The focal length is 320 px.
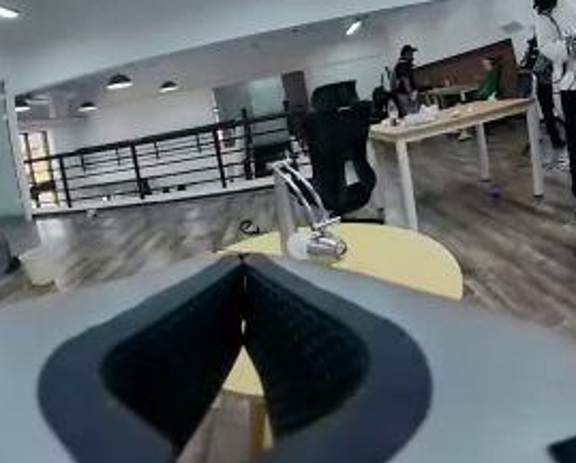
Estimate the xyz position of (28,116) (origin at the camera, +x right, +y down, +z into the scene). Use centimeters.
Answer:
(-466.1, -167.7, 450.5)

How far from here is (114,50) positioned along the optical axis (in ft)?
12.28

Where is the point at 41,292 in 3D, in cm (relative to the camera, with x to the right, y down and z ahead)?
(-186.3, 62.9, 226.6)

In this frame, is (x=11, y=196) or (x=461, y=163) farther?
(x=11, y=196)

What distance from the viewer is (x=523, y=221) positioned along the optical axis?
213.4 cm

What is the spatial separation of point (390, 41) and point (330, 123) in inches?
163.90

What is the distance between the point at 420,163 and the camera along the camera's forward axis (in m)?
4.13

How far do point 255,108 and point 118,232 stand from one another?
305.4 centimetres

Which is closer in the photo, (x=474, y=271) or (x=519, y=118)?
(x=474, y=271)

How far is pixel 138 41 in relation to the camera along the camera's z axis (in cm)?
371.2

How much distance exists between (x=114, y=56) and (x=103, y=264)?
3104 mm

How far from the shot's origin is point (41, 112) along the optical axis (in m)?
4.55

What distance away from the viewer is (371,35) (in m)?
4.84

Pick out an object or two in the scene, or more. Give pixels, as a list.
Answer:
- lamp (305, 215)

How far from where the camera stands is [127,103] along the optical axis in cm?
487.2

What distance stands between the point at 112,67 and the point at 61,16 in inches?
51.31

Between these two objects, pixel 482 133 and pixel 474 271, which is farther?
pixel 482 133

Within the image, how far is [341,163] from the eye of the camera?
210.9 centimetres
